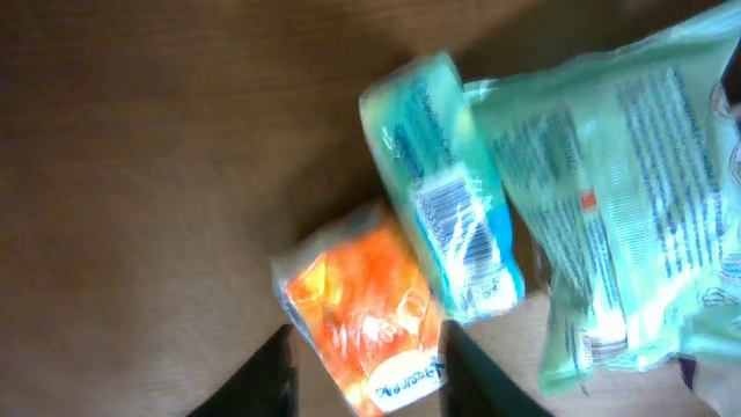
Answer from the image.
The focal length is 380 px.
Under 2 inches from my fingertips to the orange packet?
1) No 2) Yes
2
